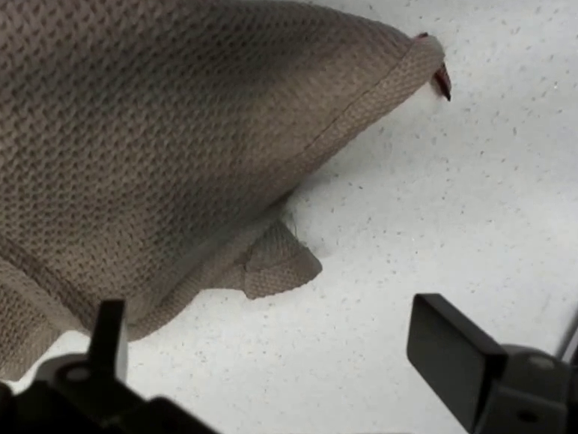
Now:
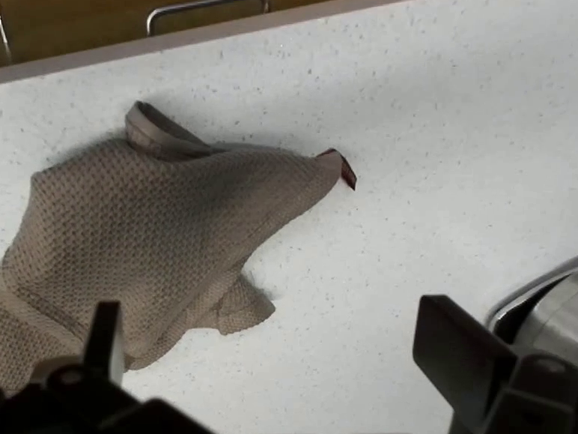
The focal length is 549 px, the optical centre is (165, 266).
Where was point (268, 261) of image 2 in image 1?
[316, 203]
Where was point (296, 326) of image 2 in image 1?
[343, 296]
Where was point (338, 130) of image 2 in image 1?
[437, 6]
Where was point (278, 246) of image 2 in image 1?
[331, 182]
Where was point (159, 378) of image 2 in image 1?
[160, 357]
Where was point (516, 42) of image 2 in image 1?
out of view
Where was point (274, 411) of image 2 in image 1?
[304, 407]
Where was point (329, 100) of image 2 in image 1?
out of view
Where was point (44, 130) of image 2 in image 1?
out of view
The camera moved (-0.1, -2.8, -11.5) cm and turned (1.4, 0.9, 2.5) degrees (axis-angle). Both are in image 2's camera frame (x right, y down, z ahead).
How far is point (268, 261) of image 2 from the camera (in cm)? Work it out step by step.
Same point in image 1: (316, 203)
Lens distortion: small
With the camera's turn undone = (316, 203) rotated by (-1.4, -0.9, -2.5) degrees = (304, 210)
Disparity in y = 210 - 261 = -51 px
Pixels from centre = 210 - 266 = -56 px
Depth = (focal length * move down - pixels from centre * move ahead) / disparity = (549 * (-2.8) - (-56) * (-11.5)) / (-51) = (-1537.2 - 644) / (-51) = -2181.2 / (-51) = 42.8 cm
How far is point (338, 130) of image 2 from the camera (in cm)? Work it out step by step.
Same point in image 1: (437, 6)
Lens distortion: small
With the camera's turn undone = (437, 6) rotated by (-1.4, -0.9, -2.5) degrees = (412, 13)
Disparity in y = 13 - 130 = -117 px
Pixels from centre = 13 - 266 = -253 px
Depth = (focal length * move down - pixels from centre * move ahead) / disparity = (549 * (-2.8) - (-253) * (-11.5)) / (-117) = (-1537.2 - 2909.5) / (-117) = -4446.7 / (-117) = 38.0 cm
